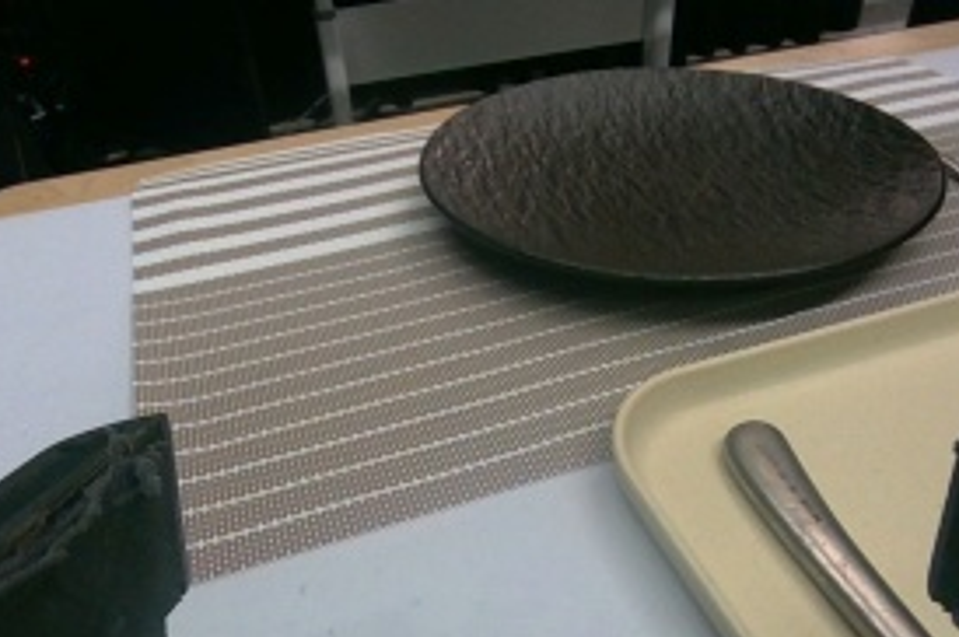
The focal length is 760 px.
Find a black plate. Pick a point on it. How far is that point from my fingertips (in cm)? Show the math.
Where the fingertips would meet: at (551, 471), depth: about 11.4 cm
Black plate: at (670, 176), depth: about 33.2 cm
Ahead = object depth - fingertip depth = 33.2 - 11.4 = 21.8 cm
Right of the fingertips: about 7.0 cm
Down from the fingertips: about -11.5 cm
Distance = sqrt(ahead^2 + right^2 + down^2) = sqrt(21.8^2 + 7.0^2 + (-11.5)^2) = 25.6 cm
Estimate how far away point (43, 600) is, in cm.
6.3
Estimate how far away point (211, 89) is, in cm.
148.8
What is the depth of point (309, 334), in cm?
26.7
